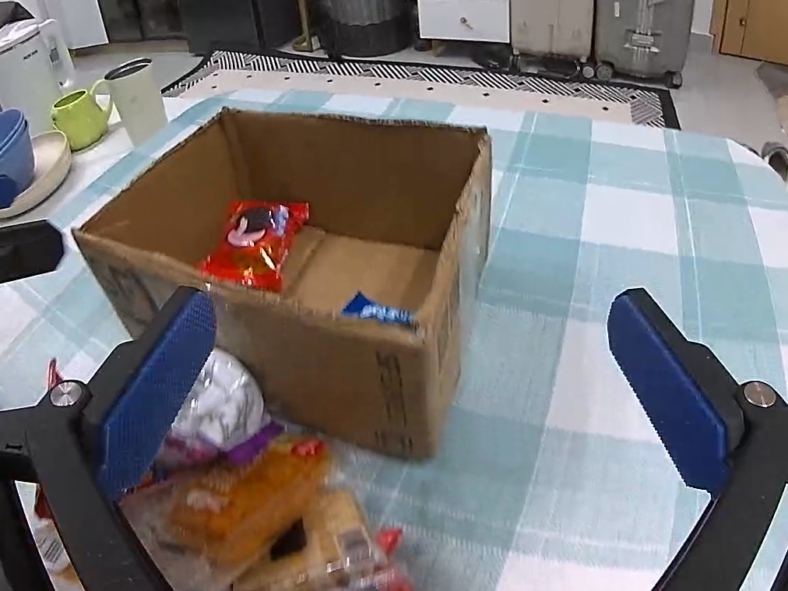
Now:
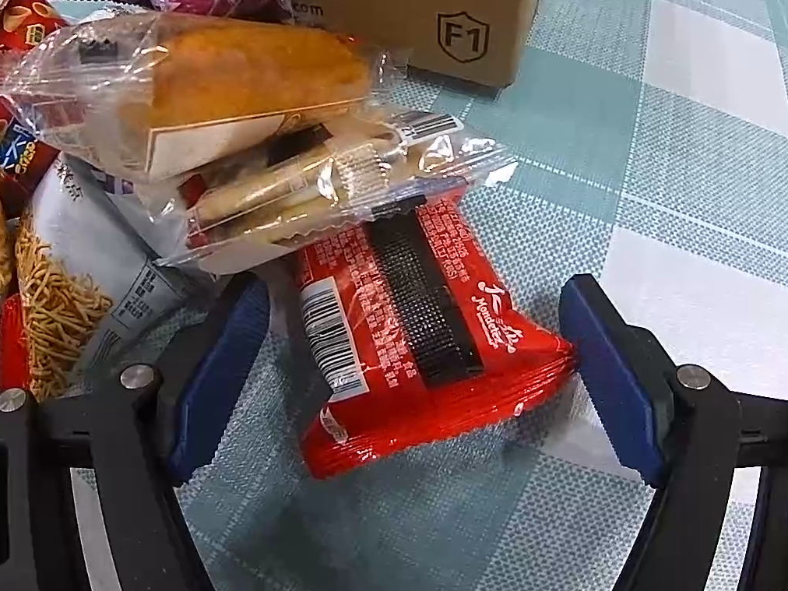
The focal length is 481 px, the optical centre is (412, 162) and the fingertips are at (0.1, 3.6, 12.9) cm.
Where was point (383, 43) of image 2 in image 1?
[337, 432]
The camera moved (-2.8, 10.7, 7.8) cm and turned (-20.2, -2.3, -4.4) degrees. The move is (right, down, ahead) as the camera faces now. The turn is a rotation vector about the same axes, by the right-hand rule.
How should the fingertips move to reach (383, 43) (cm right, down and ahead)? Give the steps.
In image 1: (337, 432)
Lens distortion: too large to triangulate
Depth ≈ 20.0 cm
Right of the camera ≈ -1.2 cm
Down from the camera ≈ -5.1 cm
Offset = (right, down, depth) - fingertips = (-1.2, -5.1, 20.0) - (0.1, 3.6, 12.9) = (-1.3, -8.7, 7.1) cm
Is that point where the fingertips would close? no
